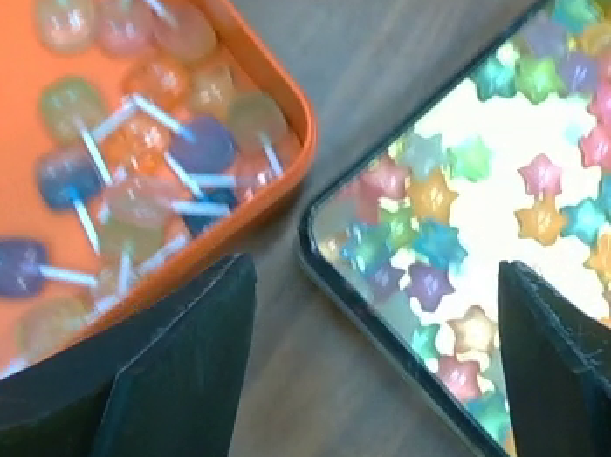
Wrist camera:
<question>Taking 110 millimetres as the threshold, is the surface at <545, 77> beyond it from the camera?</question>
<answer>Yes</answer>
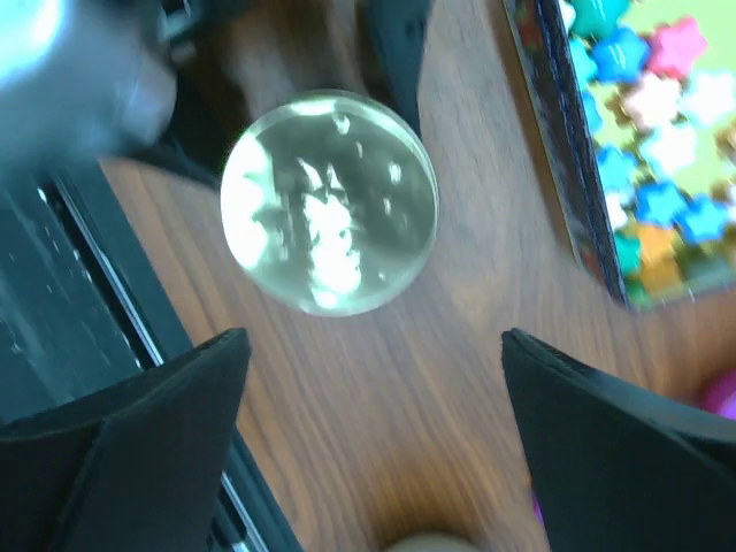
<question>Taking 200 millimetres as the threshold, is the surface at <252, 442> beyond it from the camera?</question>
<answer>Yes</answer>
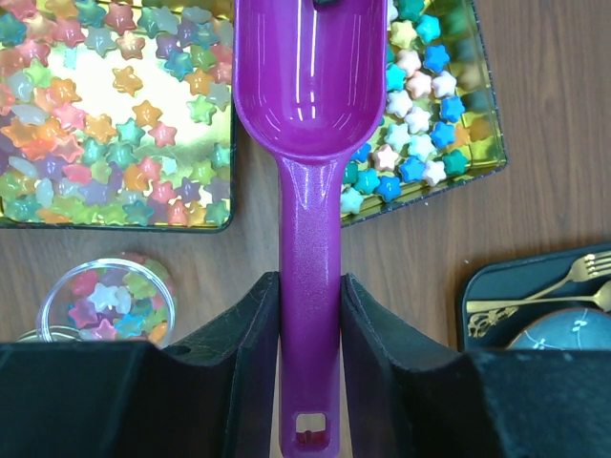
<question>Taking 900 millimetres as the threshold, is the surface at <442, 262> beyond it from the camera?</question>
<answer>No</answer>
